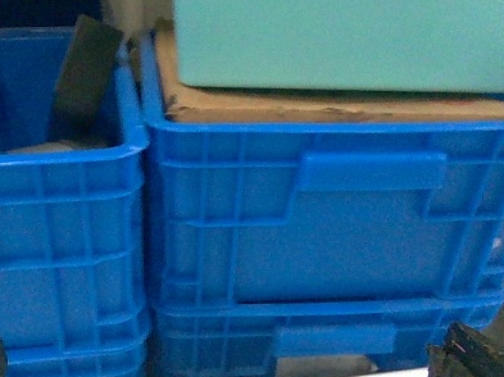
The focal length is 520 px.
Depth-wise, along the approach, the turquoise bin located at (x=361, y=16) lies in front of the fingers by 35 centimeters.
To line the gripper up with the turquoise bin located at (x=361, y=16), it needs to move 13 centimeters to the right.
